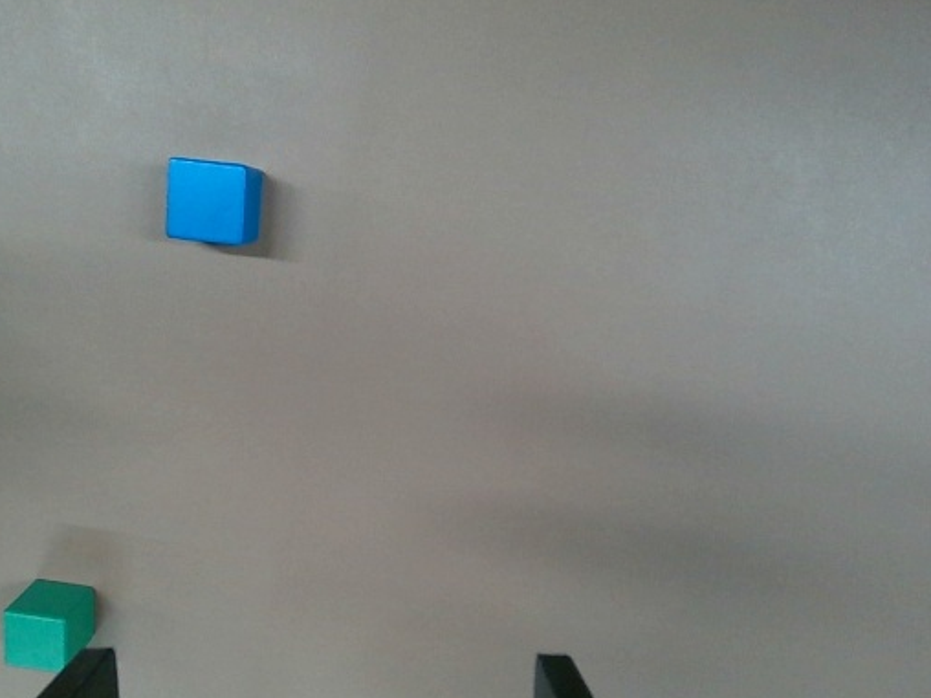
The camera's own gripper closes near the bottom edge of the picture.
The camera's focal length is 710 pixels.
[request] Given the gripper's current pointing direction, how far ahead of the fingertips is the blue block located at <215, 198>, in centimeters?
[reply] 29.6 centimeters.
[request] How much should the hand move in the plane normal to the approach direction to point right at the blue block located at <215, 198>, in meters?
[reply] Left by 0.089 meters; up by 0.160 meters.
